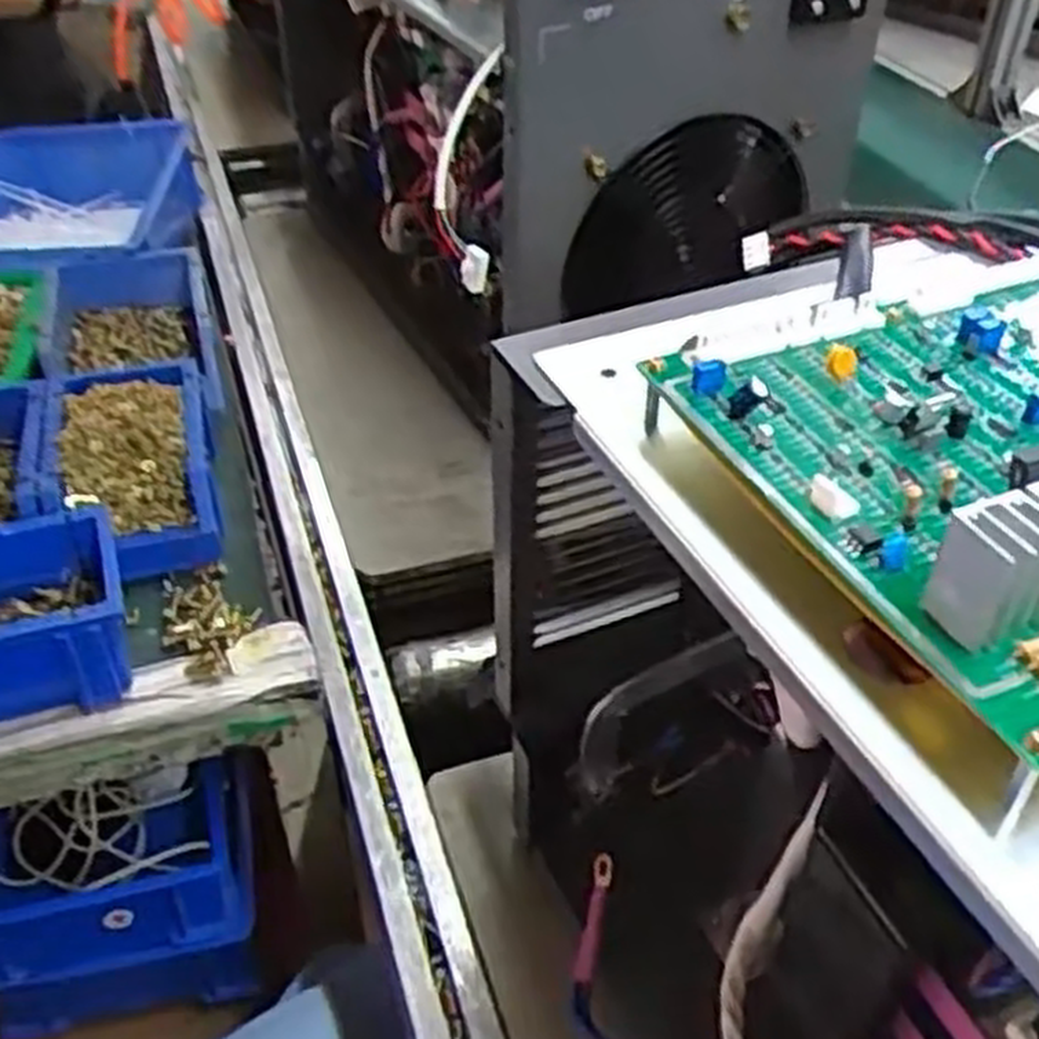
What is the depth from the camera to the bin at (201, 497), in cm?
72.6
